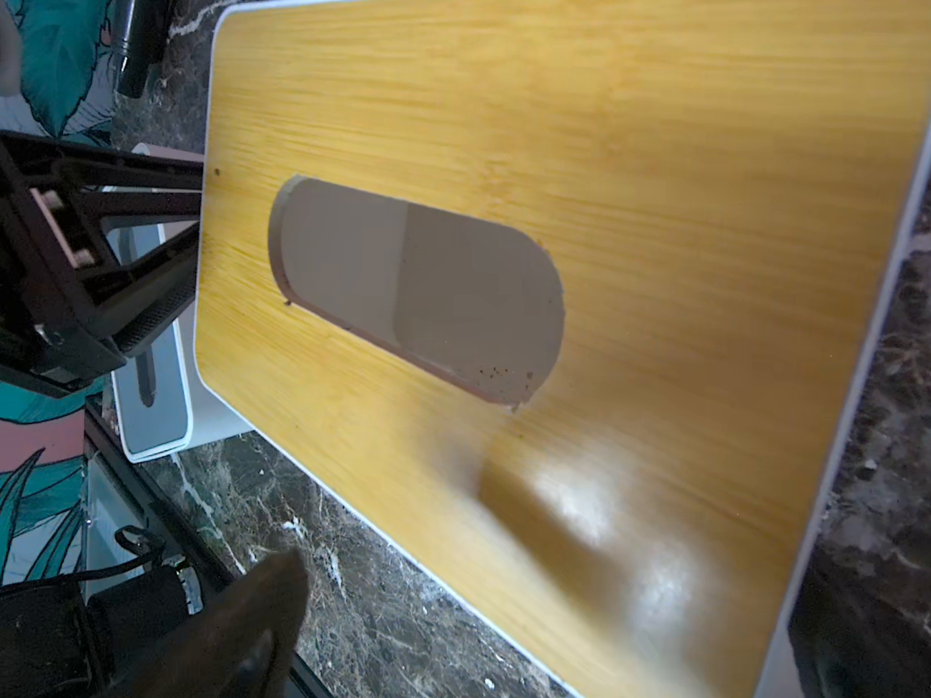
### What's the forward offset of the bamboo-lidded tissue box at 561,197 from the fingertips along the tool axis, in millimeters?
25

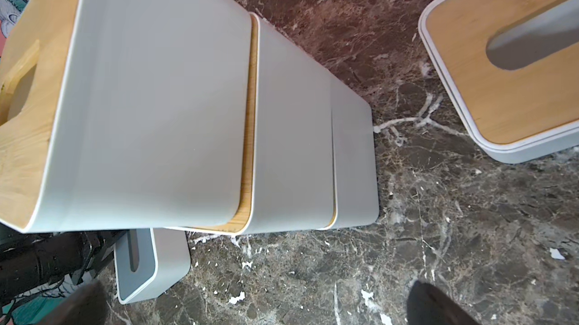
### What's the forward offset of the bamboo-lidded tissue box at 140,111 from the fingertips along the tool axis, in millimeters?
52

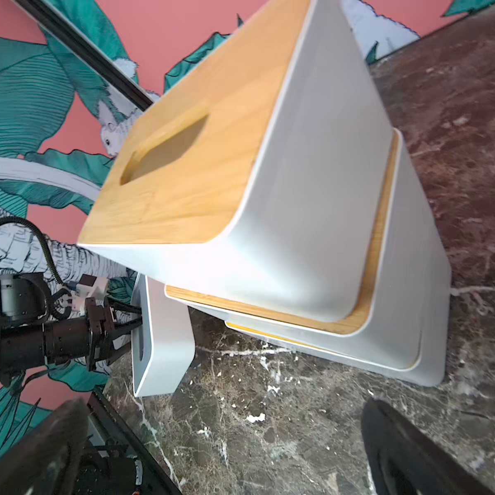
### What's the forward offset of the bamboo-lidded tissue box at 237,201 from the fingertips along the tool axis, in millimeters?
26

